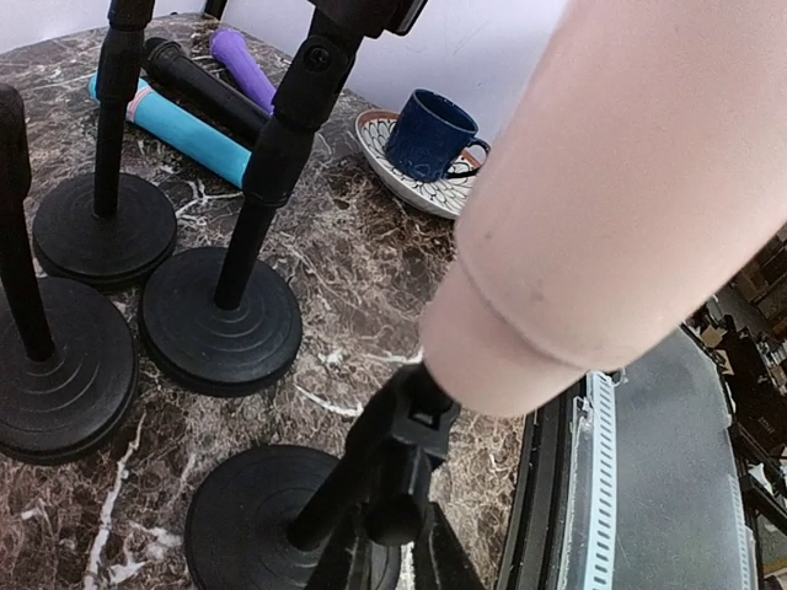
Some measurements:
- Going sideways, which direction moves the gripper toward the blue cup: right or left?
= right
- If we want the gripper farther from the teal microphone, do we nudge it right or left?
= right
- robot gripper, reach the blue cup: which vertical image direction?
= up
